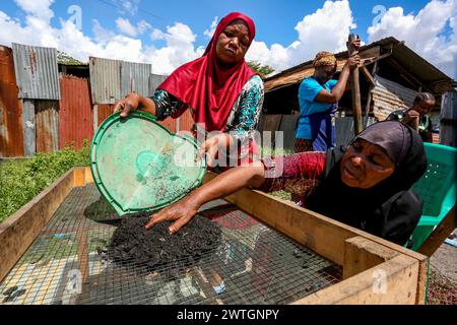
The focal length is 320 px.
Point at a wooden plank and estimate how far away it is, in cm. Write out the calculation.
Pixel: (314, 230)
Edges: (204, 181), (426, 276)
Size in the image = √((426 - 204)² + (276 - 181)²) = 241 px
Actual size ≈ 68.0 cm
Distance = focal length · actual size / size in the image = 320 · 68.0 / 241 = 90.3 cm
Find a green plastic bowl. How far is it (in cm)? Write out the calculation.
Pixel: (143, 164)
Edges: (90, 147), (201, 181)
Size in the image = √((201 - 90)² + (181 - 147)²) = 116 px
Actual size ≈ 38.4 cm
Distance = focal length · actual size / size in the image = 320 · 38.4 / 116 = 105.9 cm
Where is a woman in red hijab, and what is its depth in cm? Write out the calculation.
Pixel: (212, 91)
Edges: (194, 134), (255, 30)
Size in the image = √((255 - 194)² + (134 - 30)²) = 121 px
Actual size ≈ 52.0 cm
Distance = focal length · actual size / size in the image = 320 · 52.0 / 121 = 137.5 cm
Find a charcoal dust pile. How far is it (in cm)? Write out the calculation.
Pixel: (162, 242)
Edges: (109, 245), (220, 240)
Size in the image = √((220 - 109)² + (245 - 240)²) = 111 px
Actual size ≈ 28.8 cm
Distance = focal length · actual size / size in the image = 320 · 28.8 / 111 = 83.0 cm
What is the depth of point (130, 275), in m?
0.737
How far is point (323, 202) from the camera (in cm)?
106.9
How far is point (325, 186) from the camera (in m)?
1.062
